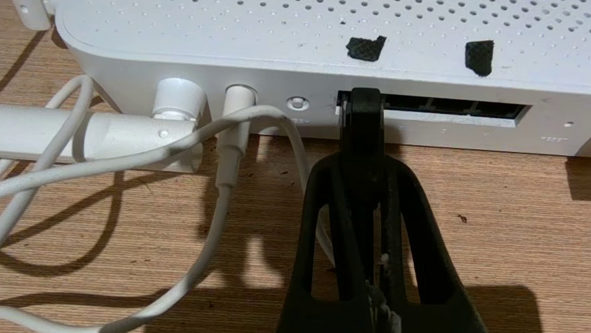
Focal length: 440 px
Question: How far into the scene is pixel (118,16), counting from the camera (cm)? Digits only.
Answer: 12.5

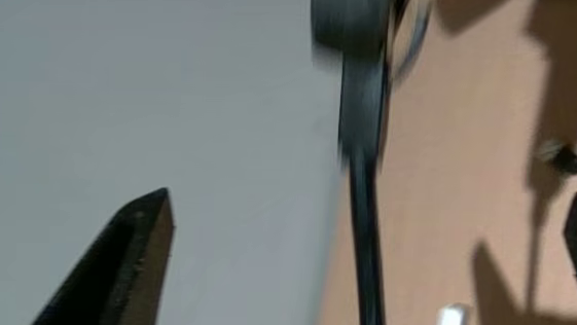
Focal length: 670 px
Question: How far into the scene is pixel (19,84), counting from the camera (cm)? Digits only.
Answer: 39.2

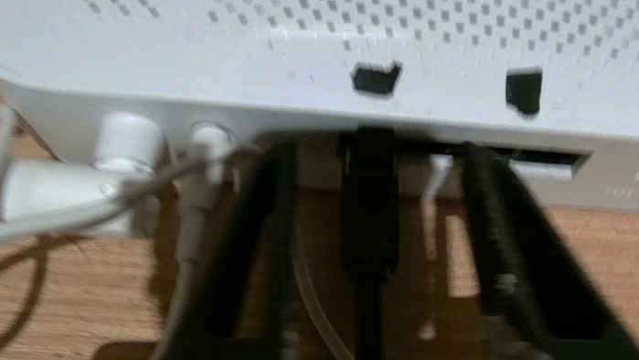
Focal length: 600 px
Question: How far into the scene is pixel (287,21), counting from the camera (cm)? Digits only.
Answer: 12.9

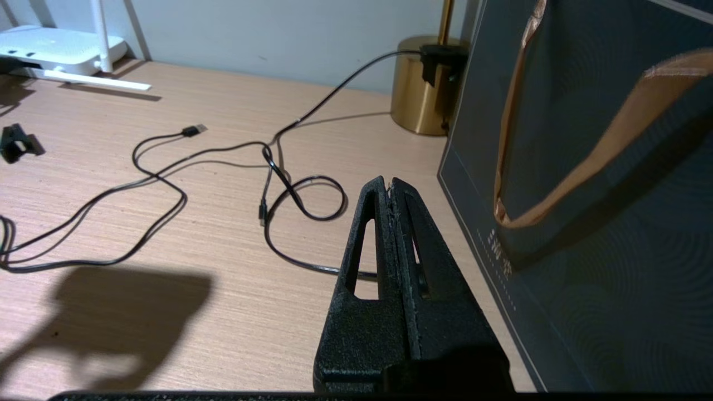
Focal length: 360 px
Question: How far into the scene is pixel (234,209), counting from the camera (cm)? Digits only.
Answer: 38.9

